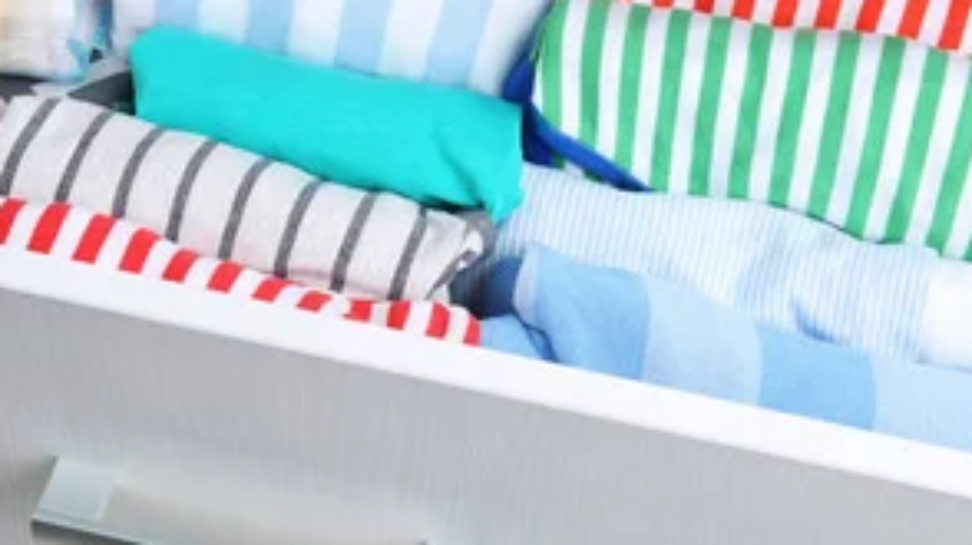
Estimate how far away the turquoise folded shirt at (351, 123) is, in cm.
103.2
